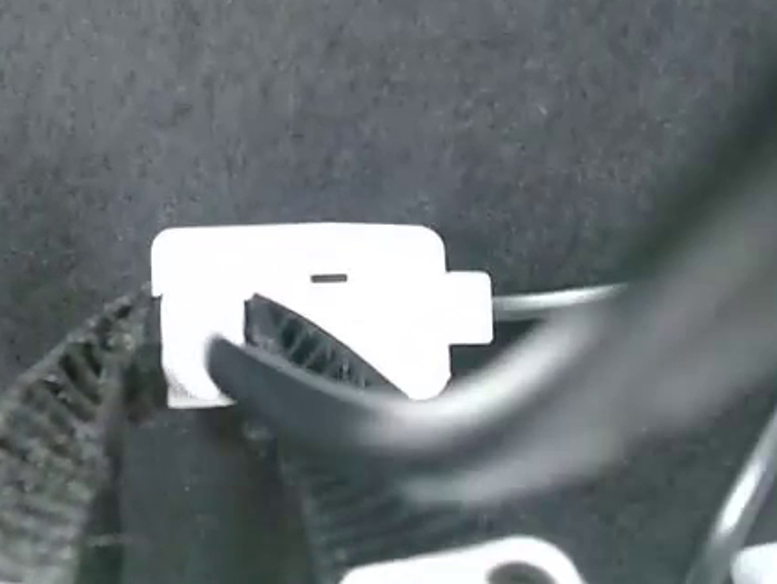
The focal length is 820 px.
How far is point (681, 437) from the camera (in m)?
0.125
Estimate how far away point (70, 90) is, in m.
0.139
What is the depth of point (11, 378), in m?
0.142
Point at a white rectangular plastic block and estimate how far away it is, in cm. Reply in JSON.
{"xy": [307, 305], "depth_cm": 12.4}
